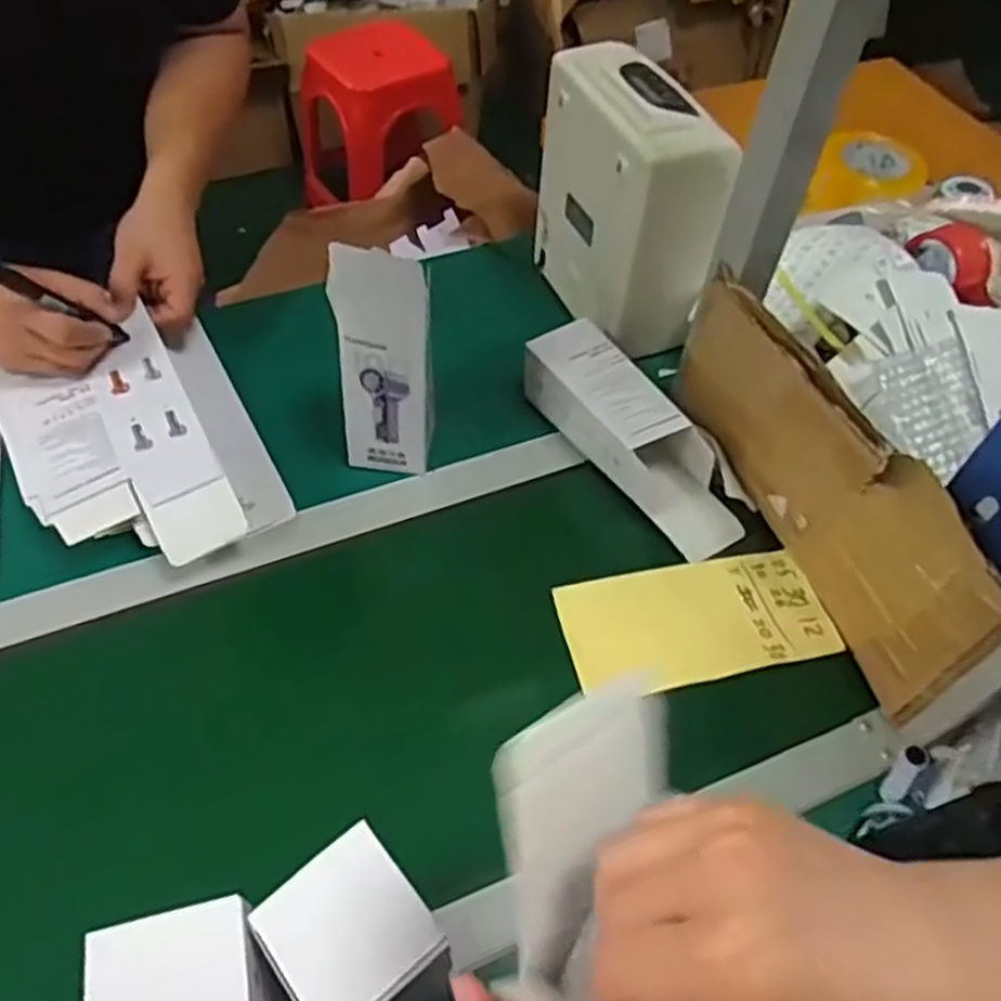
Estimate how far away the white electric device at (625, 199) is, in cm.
81.1
